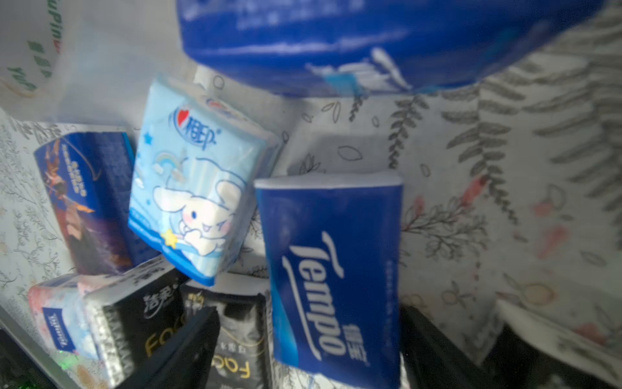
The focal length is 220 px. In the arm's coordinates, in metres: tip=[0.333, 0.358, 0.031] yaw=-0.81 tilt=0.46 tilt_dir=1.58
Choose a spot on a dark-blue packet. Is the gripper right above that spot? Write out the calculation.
Dark-blue packet: pixel (333, 270)
Where the gripper would land: (309, 318)
Gap right in the picture ≈ 0.014 m
Gap up in the picture ≈ 0.031 m
Picture right, in the arm's axes = (cos(yaw), sin(yaw)) = (cos(-0.81), sin(-0.81)) = (0.689, -0.724)
Picture up, in the arm's axes = (-sin(yaw), cos(yaw)) = (0.724, 0.689)
Move = gap right × picture right + gap up × picture up = 0.014 × (0.689, -0.724) + 0.031 × (0.724, 0.689) = (0.032, 0.011) m
New position = tip + move = (0.333, 0.358) + (0.032, 0.011) = (0.365, 0.369) m
Length of the move = √(0.032² + 0.011²) = 0.034 m
Lined up (within 0.02 m)? 0.034 ≥ 0.02, so no
